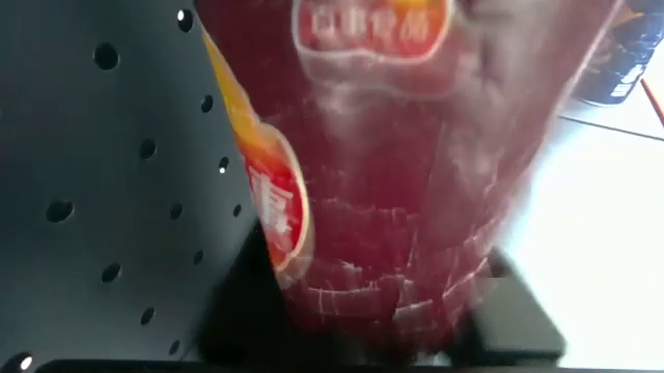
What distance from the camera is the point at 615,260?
24.6 cm

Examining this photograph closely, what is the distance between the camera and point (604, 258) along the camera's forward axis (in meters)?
0.247

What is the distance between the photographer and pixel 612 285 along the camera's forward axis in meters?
0.230

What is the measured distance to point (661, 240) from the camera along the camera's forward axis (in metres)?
0.263

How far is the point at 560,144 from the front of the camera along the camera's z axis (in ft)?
1.153

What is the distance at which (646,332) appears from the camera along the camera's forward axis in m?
0.205

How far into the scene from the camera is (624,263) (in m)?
0.244

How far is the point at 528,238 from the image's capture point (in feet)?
0.829
